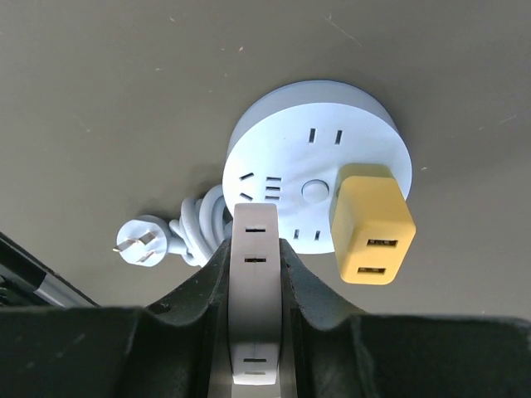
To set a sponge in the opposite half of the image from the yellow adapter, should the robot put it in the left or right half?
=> left
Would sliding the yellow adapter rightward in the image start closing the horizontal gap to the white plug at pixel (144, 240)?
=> no
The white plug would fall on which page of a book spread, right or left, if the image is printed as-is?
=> left
